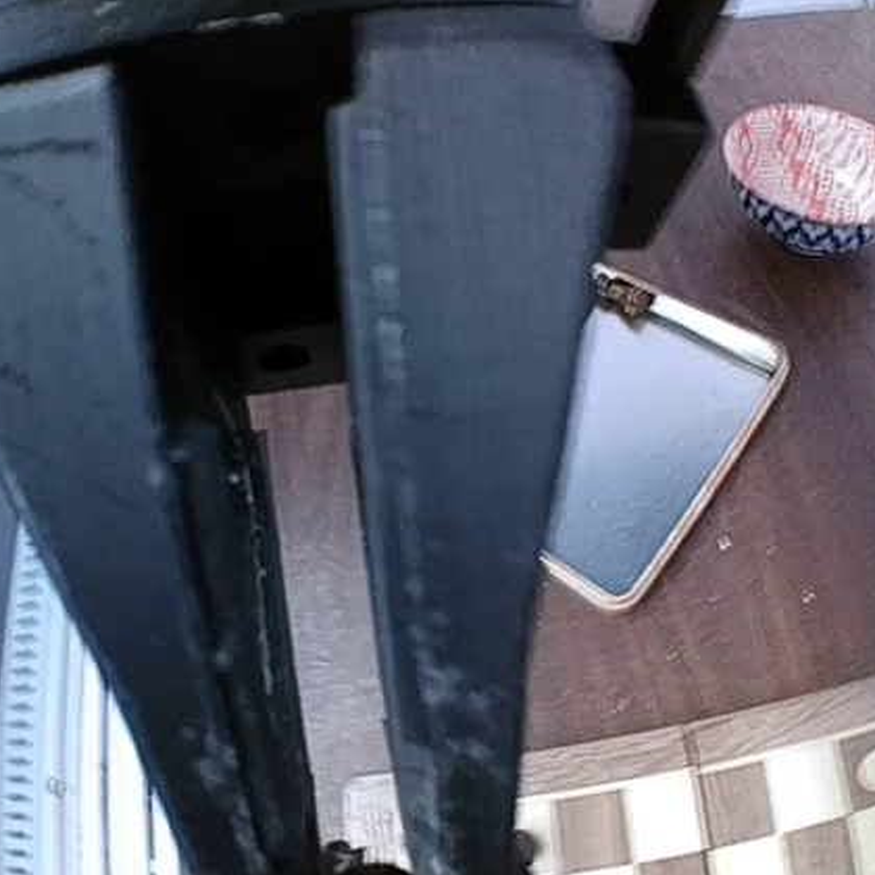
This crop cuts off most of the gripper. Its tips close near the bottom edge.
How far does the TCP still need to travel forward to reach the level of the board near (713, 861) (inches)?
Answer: 3.5 in
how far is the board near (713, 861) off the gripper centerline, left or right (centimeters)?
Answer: 11.3 cm to the right
